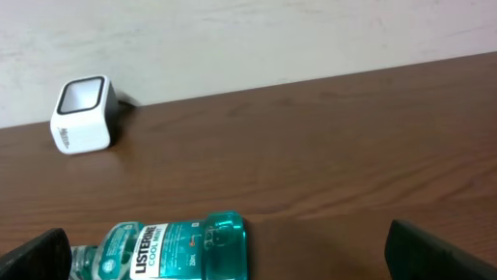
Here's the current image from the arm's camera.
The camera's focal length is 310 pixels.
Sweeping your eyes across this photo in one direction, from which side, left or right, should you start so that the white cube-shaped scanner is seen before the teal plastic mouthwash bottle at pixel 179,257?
left

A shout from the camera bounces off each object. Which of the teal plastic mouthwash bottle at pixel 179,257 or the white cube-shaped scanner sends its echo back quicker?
the teal plastic mouthwash bottle

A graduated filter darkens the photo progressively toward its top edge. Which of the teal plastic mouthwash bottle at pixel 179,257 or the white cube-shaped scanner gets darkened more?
the white cube-shaped scanner

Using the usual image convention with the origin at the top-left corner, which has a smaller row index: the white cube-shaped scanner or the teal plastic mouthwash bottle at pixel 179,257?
the white cube-shaped scanner

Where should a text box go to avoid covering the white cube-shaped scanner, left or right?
right

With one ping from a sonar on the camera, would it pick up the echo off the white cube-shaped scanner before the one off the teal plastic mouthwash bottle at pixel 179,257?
no

